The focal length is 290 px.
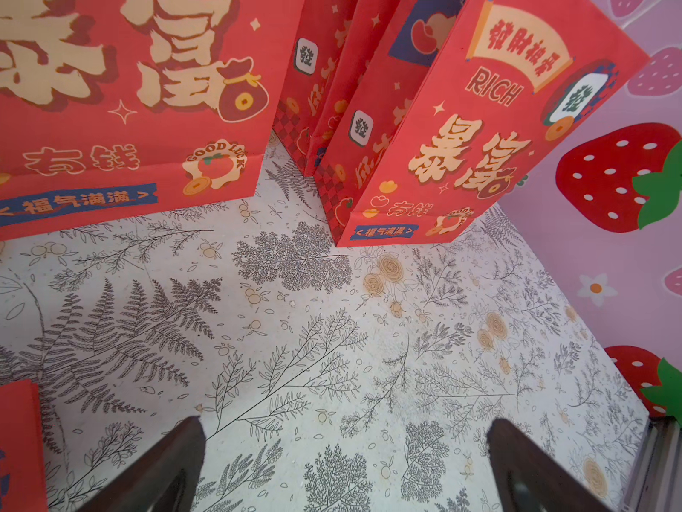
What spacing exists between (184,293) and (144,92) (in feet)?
0.46

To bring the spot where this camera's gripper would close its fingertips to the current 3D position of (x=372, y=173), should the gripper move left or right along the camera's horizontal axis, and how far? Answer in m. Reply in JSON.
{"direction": "right", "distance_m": 0.024}

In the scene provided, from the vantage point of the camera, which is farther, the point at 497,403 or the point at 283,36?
the point at 497,403

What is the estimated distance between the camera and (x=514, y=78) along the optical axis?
0.21 metres

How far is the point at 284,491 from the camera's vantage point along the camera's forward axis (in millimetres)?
207

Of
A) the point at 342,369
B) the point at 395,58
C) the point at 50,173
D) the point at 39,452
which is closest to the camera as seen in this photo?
the point at 39,452

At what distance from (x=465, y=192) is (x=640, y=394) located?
0.54 meters

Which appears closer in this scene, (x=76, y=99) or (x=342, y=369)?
(x=76, y=99)

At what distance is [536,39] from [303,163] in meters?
0.26

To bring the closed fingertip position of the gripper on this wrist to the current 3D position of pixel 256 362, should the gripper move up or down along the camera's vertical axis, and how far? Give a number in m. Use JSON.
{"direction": "down", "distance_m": 0.031}

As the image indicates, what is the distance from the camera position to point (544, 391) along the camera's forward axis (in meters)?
0.36

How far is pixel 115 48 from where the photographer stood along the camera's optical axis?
165 mm

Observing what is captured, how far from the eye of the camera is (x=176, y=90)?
7.75 inches

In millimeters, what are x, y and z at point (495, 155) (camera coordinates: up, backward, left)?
(96, -286, -158)

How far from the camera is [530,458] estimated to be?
7.5 cm

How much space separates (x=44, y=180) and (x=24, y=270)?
67mm

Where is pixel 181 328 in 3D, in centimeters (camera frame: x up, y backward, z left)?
(-5.5, -23.6, 12.8)

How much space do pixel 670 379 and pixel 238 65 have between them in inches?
29.77

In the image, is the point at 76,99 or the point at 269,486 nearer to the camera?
the point at 76,99

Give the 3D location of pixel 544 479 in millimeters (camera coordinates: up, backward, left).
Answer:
(-55, -70, -53)

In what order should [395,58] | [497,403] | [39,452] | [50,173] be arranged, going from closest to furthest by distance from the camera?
[39,452] → [50,173] → [395,58] → [497,403]

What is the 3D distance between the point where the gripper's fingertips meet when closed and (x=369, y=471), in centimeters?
18.5

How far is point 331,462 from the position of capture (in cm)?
22.8

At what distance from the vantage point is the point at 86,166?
207 mm

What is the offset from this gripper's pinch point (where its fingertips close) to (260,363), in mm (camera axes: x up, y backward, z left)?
(-33, -152, 73)

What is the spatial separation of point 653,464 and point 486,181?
1.522 feet

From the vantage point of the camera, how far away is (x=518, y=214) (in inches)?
24.45
